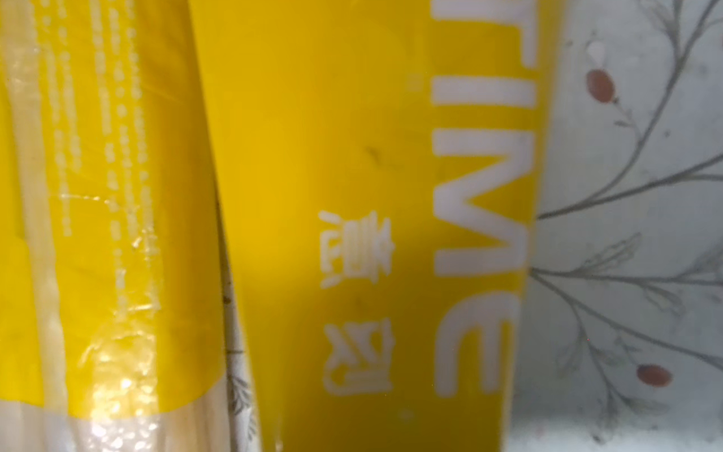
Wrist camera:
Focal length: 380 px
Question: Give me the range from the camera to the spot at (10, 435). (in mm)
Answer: 119 mm.

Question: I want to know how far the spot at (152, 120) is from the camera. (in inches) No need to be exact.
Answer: 4 in.

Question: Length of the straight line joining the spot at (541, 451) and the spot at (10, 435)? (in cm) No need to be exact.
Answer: 15 cm.

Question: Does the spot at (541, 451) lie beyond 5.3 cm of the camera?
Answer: Yes.

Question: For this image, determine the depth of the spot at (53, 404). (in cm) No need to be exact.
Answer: 11 cm.

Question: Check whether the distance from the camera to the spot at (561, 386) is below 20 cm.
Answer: Yes.

